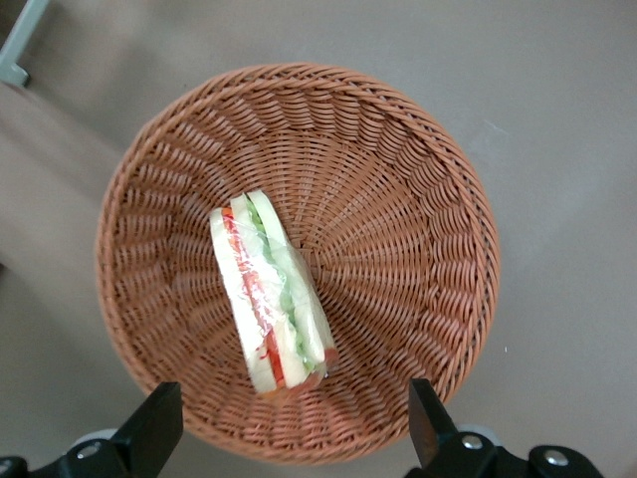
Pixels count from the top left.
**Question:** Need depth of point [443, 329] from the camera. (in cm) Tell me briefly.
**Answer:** 29.5 cm or so.

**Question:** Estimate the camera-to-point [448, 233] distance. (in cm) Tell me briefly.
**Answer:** 29.4 cm or so.

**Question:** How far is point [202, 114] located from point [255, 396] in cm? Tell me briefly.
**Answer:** My estimate is 23.0 cm.

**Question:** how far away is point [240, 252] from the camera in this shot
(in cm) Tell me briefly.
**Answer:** Depth: 26.2 cm.

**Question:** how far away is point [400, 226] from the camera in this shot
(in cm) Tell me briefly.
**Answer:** I'd say 31.1 cm.

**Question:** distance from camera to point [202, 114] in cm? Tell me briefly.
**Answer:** 27.4 cm, roughly.

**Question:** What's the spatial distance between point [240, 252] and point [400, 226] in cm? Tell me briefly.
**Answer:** That's roughly 13.0 cm.

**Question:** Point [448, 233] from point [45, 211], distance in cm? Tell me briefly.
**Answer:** Approximately 34.5 cm.

